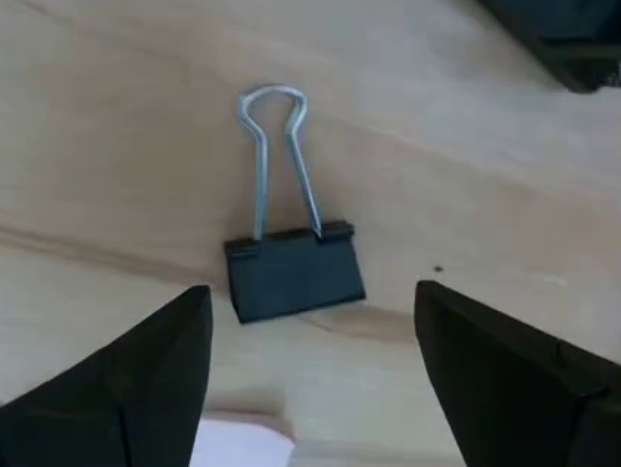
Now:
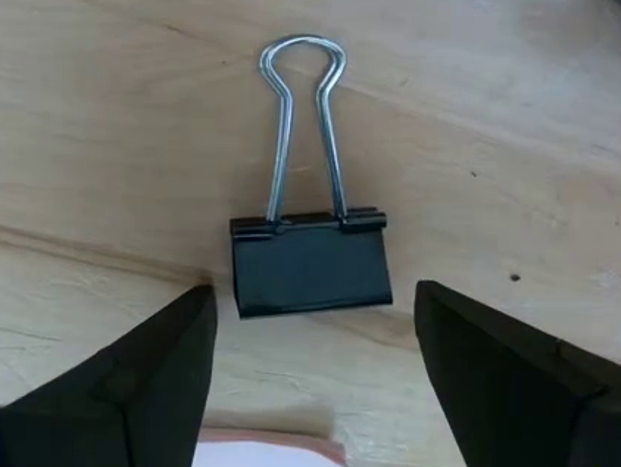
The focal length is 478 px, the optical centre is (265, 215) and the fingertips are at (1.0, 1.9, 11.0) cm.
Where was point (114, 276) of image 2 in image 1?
[88, 268]
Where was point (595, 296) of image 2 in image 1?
[507, 284]
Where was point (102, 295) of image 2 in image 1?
[78, 286]
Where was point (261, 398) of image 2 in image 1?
[219, 381]
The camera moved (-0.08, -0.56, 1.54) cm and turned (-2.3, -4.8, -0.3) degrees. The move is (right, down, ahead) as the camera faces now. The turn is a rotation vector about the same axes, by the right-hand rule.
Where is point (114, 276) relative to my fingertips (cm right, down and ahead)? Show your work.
In image 1: (88, 268)
Lens distortion: small
Corrected for the turn = (88, 268) rotated by (2.3, 4.8, 0.3) degrees = (133, 247)
Parallax in y = 247 - 276 = -29 px
Pixels from centre = 247 - 215 = 32 px
Depth = (focal length * move down - pixels from centre * move ahead) / parallax = (478 * (-0.56) - 32 * 1.54) / (-29) = (-267.68 - 49.28) / (-29) = -316.96 / (-29) = 10.9 cm
Right of the camera = (x - centre x) * depth / focal length = (114 - 265) * 10.9 / 478 = -3.4 cm
Down from the camera = (y - centre y) * depth / focal length = (276 - 215) * 10.9 / 478 = 1.4 cm
From the fingertips = (right, down, depth) - fingertips = (-3.4, 1.4, 10.9) - (1.0, 1.9, 11.0) = (-4.4, -0.5, -0.1) cm
Between the fingers? maybe
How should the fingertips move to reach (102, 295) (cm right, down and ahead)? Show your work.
In image 1: (78, 286)
Lens distortion: small
Corrected for the turn = (78, 286) rotated by (2.3, 4.8, 0.3) degrees = (123, 264)
Parallax in y = 264 - 295 = -31 px
Pixels from centre = 264 - 215 = 49 px
Depth = (focal length * move down - pixels from centre * move ahead) / parallax = (478 * (-0.56) - 49 * 1.54) / (-31) = (-267.68 - 75.46) / (-31) = -343.14 / (-31) = 11.1 cm
Right of the camera = (x - centre x) * depth / focal length = (102 - 265) * 11.1 / 478 = -3.8 cm
Down from the camera = (y - centre y) * depth / focal length = (295 - 215) * 11.1 / 478 = 1.9 cm
From the fingertips = (right, down, depth) - fingertips = (-3.8, 1.9, 11.1) - (1.0, 1.9, 11.0) = (-4.8, 0.0, 0.1) cm
Between the fingers? maybe
